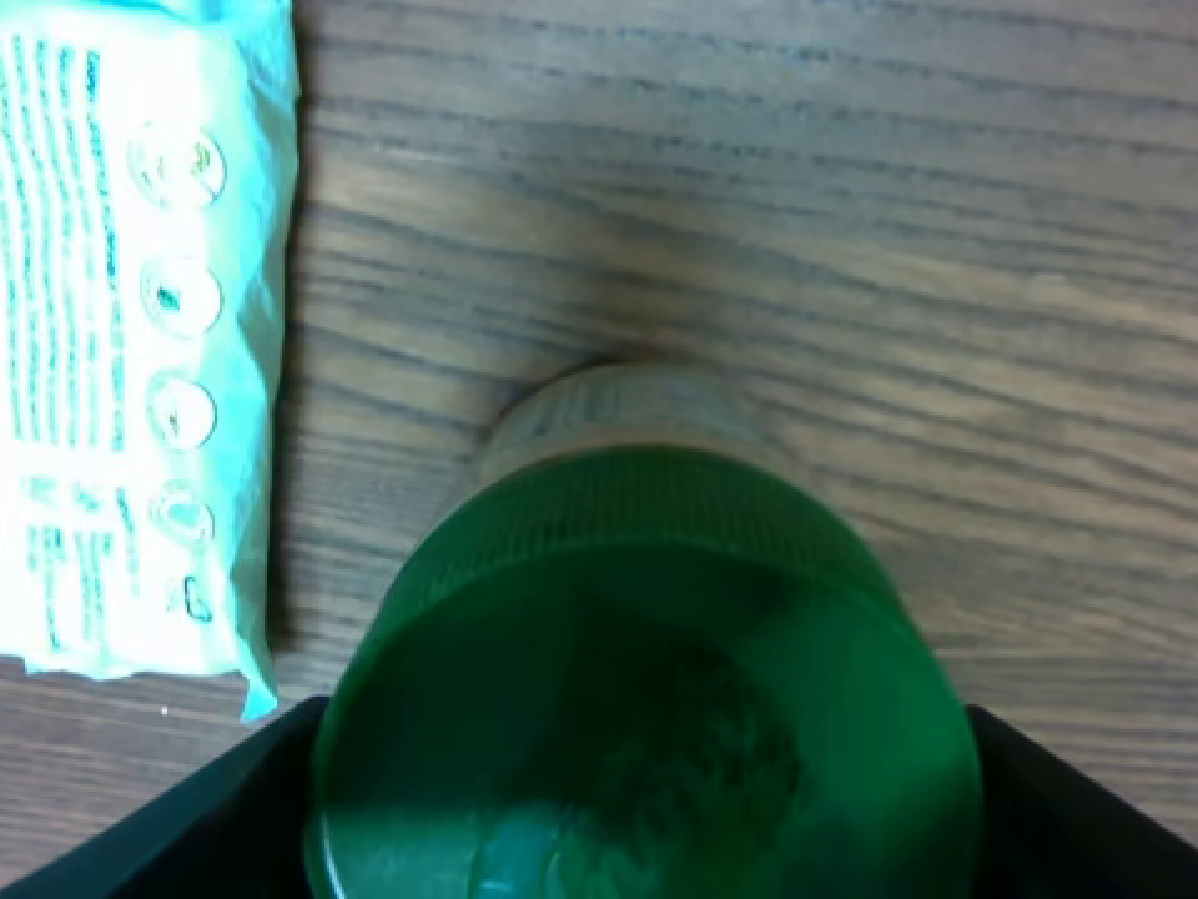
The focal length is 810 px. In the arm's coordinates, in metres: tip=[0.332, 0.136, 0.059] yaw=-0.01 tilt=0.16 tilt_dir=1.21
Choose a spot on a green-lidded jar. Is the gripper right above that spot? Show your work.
Green-lidded jar: at (645, 715)
Where the gripper would land: (649, 743)
Offset right in the picture ≈ -0.002 m
Offset up in the picture ≈ 0.018 m
Picture right, in the arm's axes = (cos(yaw), sin(yaw)) = (cos(-0.01), sin(-0.01)) = (1.000, -0.010)
Picture up, in the arm's axes = (-sin(yaw), cos(yaw)) = (0.010, 1.000)
Move = offset right × picture right + offset up × picture up = -0.002 × (1.000, -0.010) + 0.018 × (0.010, 1.000) = (-0.002, 0.018) m
Goal = tip + move = (0.332, 0.136) + (-0.002, 0.018) = (0.330, 0.154) m
Length of the move = √((-0.002)² + 0.018²) = 0.018 m
Lined up (within 0.02 m)? 0.018 < 0.02, so yes
